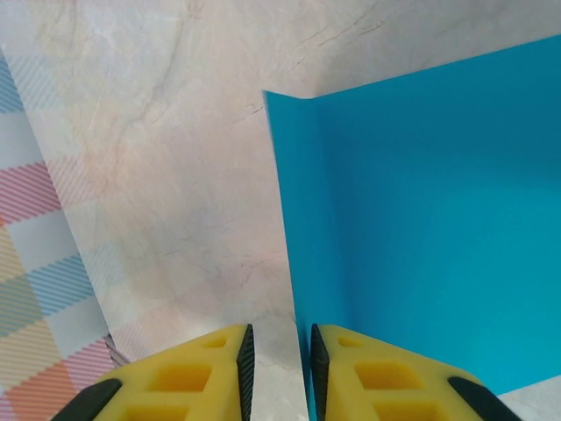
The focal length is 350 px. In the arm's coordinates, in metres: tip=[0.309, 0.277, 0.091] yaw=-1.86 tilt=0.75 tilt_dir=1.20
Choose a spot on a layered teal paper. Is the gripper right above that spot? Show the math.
Layered teal paper: at (419, 179)
Going straight down, the gripper lands at: (405, 241)
Offset right in the image ~ 0.002 m
Offset up in the image ~ 0.028 m
Image right, in the arm's axes = (cos(yaw), sin(yaw)) = (cos(-1.86), sin(-1.86)) = (-0.285, -0.958)
Image up, in the arm's axes = (-sin(yaw), cos(yaw)) = (0.958, -0.285)
Move = offset right * image right + offset up * image up = 0.002 * (-0.285, -0.958) + 0.028 * (0.958, -0.285) = (0.026, -0.010) m
Goal = tip + move = (0.309, 0.277) + (0.026, -0.010) = (0.335, 0.267) m
Length of the move = sqrt(0.026**2 + (-0.010)**2) = 0.028 m
Lined up (within 0.02 m)? 0.028 >= 0.02, so no
